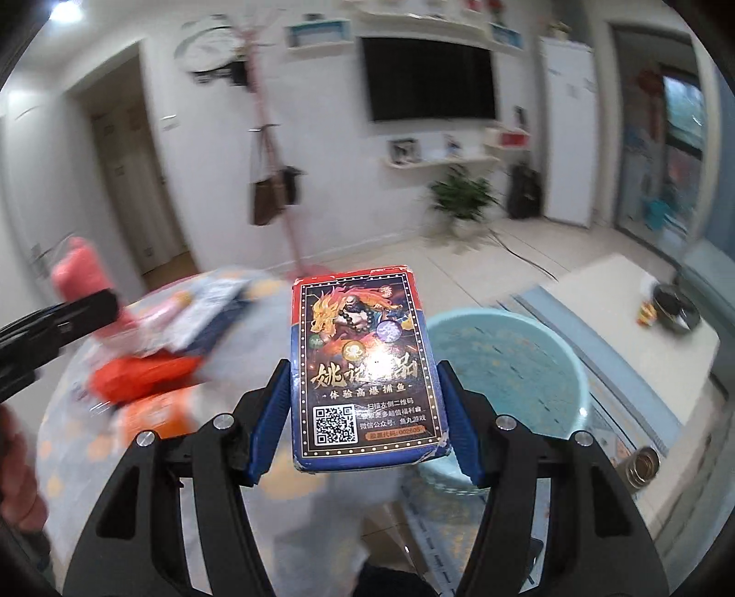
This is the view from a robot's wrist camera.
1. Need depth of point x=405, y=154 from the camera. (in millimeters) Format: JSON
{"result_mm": 1785}
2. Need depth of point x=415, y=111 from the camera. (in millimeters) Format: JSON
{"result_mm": 1592}
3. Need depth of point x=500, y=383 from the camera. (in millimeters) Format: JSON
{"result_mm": 462}
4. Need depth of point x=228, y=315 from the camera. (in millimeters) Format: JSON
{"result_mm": 316}
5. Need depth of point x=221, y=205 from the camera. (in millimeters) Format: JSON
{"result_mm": 1607}
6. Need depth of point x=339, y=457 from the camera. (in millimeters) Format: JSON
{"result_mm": 80}
